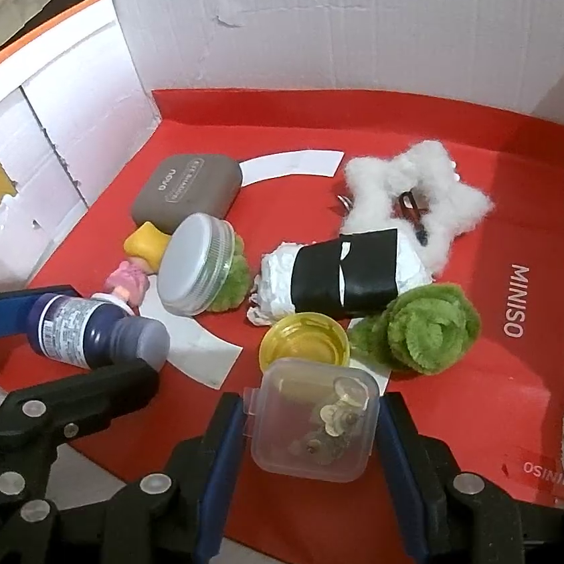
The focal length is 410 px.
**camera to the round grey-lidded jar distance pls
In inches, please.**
5.7in

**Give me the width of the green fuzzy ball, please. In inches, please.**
1.0in

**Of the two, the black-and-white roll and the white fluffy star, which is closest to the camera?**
The black-and-white roll

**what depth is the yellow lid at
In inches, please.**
5.4in

